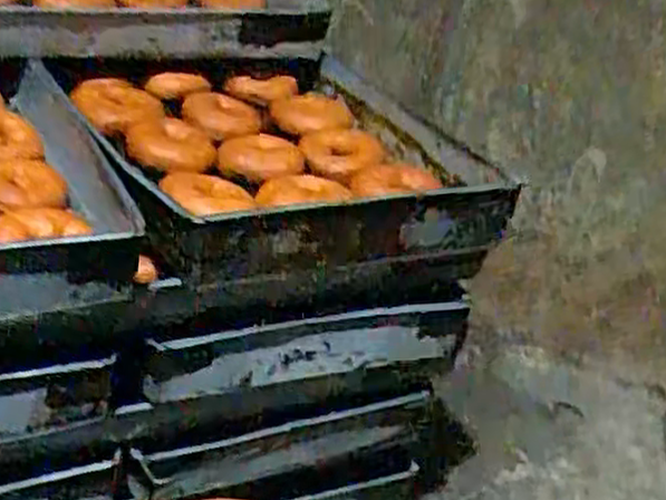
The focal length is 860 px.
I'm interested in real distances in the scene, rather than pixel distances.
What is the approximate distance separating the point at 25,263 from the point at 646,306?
1201mm

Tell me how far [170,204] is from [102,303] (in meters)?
0.103

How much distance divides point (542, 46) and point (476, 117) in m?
0.244

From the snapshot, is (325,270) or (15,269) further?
(325,270)

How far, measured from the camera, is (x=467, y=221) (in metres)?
0.825

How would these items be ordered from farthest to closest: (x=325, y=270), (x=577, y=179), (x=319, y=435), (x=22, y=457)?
1. (x=577, y=179)
2. (x=319, y=435)
3. (x=325, y=270)
4. (x=22, y=457)

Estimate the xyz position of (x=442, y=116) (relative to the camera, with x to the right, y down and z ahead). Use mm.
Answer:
(167, -208, 1388)

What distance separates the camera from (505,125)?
1433 mm

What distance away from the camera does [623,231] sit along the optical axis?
149.9cm

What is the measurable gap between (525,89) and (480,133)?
0.162 meters

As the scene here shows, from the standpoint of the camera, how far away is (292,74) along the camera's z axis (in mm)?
1099

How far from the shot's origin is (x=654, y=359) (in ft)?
5.037

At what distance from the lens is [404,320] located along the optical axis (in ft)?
2.846

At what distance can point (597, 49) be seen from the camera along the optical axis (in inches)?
47.28

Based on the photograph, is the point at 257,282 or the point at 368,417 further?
the point at 368,417

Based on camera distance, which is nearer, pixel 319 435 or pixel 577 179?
pixel 319 435

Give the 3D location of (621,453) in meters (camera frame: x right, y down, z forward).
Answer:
(0.492, 0.353, 1.554)

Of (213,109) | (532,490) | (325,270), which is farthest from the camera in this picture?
(532,490)

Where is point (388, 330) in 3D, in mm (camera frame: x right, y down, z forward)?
(53, 81, 864)

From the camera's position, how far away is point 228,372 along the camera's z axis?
2.598ft

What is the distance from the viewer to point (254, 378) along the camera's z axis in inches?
32.08

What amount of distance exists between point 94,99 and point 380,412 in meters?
0.488

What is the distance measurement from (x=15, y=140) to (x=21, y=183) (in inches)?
3.25
